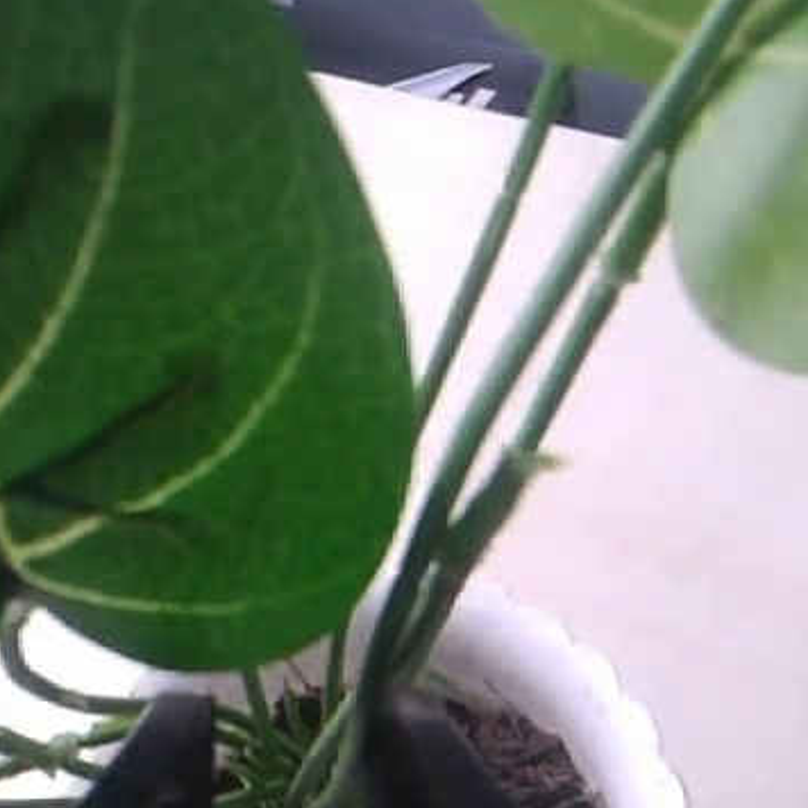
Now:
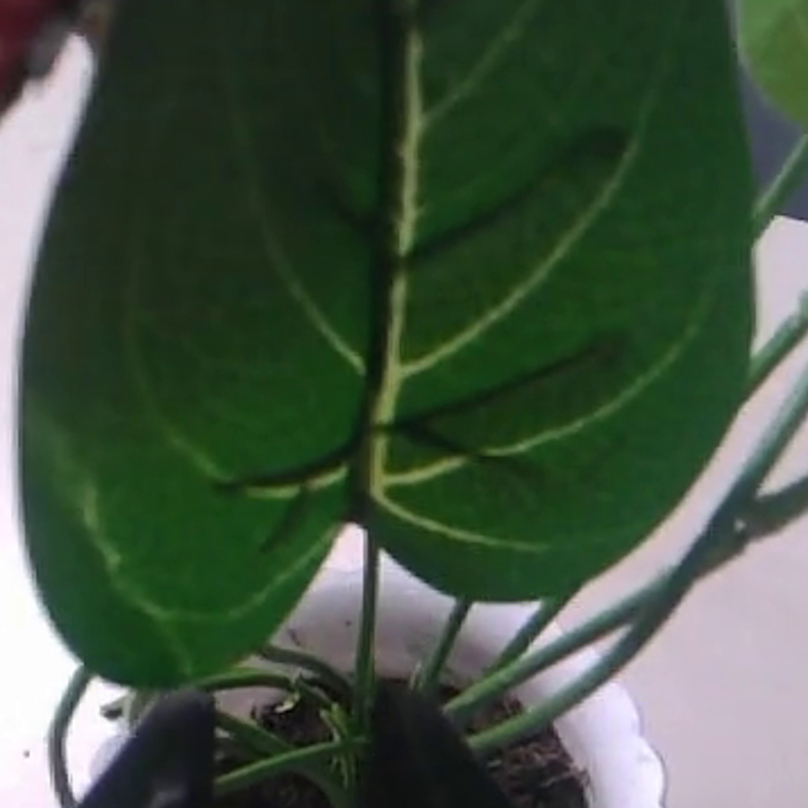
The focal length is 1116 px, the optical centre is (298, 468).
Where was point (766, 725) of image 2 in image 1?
[793, 735]
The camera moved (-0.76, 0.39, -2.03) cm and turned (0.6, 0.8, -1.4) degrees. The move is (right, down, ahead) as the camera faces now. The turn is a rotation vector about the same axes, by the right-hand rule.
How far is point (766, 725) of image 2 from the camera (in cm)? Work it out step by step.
In image 1: (793, 735)
Lens distortion: small
Corrected for the turn = (793, 735) rotated by (-0.6, -0.8, 1.4) degrees = (769, 758)
Parallax in y = 758 - 725 = 33 px
Pixels from centre = 758 - 468 = 290 px
Depth = (focal length × move down - pixels from centre × move ahead) / parallax = (1116 × 0.39 - 290 × (-2.03)) / 33 = (435.24 - (-588.7)) / 33 = 1023.94 / 33 = 31.0 cm
